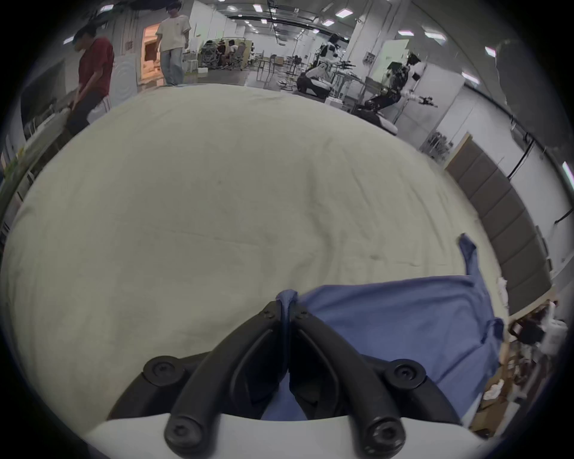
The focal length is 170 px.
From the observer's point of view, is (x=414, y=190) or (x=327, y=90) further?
(x=327, y=90)

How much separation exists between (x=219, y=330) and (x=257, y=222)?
0.105 metres

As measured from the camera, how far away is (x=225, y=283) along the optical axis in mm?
126

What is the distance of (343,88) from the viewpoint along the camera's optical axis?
2.821 m

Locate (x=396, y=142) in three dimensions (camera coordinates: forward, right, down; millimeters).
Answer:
(624, 518, -413)

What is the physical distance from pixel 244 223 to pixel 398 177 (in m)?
0.390

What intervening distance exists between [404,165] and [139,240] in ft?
2.092

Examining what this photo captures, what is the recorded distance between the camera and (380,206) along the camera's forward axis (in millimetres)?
247

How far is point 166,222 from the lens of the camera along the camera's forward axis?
0.140 m

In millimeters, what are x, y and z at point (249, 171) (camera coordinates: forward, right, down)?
(209, -49, -76)

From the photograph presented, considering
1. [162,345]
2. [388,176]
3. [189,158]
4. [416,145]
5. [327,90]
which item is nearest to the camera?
[162,345]

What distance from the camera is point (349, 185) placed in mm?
254

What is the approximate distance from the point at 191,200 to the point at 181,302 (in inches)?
4.14

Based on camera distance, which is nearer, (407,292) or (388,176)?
(407,292)

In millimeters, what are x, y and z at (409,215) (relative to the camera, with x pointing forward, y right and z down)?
(265, 230, -28)

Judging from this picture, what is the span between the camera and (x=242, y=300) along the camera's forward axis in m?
0.121

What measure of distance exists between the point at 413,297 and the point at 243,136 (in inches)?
13.66

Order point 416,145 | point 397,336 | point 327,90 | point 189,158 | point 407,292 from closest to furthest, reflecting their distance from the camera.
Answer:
point 397,336 → point 407,292 → point 189,158 → point 416,145 → point 327,90

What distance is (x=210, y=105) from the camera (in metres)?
0.341

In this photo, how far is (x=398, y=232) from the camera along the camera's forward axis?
0.225 meters

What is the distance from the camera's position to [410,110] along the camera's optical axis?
2.025 meters

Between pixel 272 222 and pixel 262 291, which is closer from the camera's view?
pixel 262 291

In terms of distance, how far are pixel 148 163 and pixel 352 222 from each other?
0.293m
